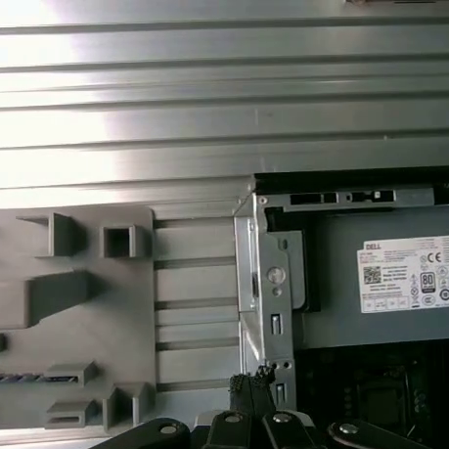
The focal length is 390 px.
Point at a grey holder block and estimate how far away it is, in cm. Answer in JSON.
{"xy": [67, 415], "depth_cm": 34.0}
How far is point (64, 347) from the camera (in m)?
0.365
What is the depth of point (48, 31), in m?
0.381
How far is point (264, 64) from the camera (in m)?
0.390
